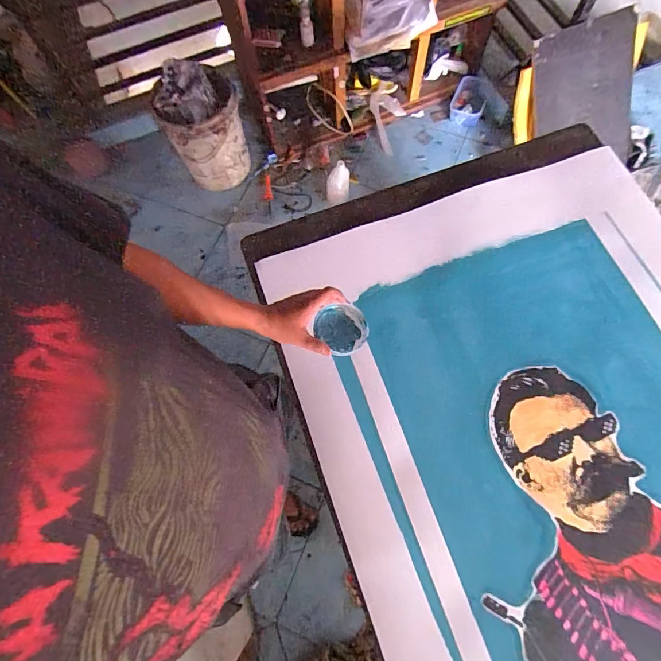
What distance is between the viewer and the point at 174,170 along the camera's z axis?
1859mm

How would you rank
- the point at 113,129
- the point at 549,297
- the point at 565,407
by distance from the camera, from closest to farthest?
the point at 565,407, the point at 549,297, the point at 113,129

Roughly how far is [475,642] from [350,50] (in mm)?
1626

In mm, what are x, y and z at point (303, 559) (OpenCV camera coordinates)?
(-87, 733, 1282)

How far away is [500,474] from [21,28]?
2.341 metres

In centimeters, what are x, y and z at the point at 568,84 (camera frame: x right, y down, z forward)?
(83.1, -85.9, 139.7)

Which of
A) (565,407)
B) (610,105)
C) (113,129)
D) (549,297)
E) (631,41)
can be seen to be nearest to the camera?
(565,407)

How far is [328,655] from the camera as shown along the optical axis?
3.783ft

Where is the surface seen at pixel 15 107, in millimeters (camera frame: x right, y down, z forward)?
(-1393, -987, 1770)

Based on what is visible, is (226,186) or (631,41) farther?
(226,186)

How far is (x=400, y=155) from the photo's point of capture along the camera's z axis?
1.817 m

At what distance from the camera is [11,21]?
1.612 metres

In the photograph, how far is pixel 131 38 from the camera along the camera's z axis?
1.678 metres

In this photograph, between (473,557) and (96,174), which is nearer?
(473,557)

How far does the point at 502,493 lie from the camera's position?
2.116ft

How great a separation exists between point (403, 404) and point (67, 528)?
0.585 m

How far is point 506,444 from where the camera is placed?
0.657 m

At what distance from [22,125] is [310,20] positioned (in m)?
1.400

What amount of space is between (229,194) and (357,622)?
161.1 centimetres

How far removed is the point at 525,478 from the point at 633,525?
164mm

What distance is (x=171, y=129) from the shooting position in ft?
4.770

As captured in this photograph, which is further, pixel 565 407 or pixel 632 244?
pixel 632 244

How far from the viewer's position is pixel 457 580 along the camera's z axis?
608 millimetres
